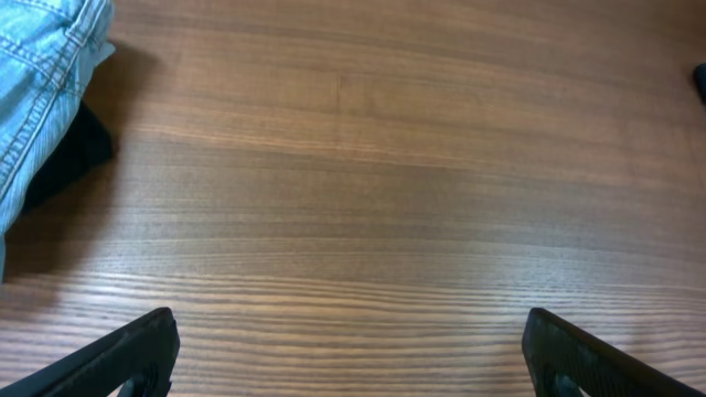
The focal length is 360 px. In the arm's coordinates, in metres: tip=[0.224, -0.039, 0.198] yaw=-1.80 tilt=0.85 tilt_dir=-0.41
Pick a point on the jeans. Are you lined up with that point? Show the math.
Jeans: pixel (55, 47)
Spot straight below the gripper: (297, 334)
Gap right in the picture ≈ -0.191 m
Gap up in the picture ≈ 0.191 m
Picture right, in the arm's axes = (cos(yaw), sin(yaw)) = (cos(-1.80), sin(-1.80)) = (-0.227, -0.974)
Picture up, in the arm's axes = (-sin(yaw), cos(yaw)) = (0.974, -0.227)
Move = gap right × picture right + gap up × picture up = -0.191 × (-0.227, -0.974) + 0.191 × (0.974, -0.227) = (0.229, 0.143) m
New position = tip + move = (0.224, -0.039) + (0.229, 0.143) = (0.453, 0.104) m
Length of the move = √(0.229² + 0.143²) = 0.270 m
Lined up (within 0.02 m)? 0.270 ≥ 0.02, so no
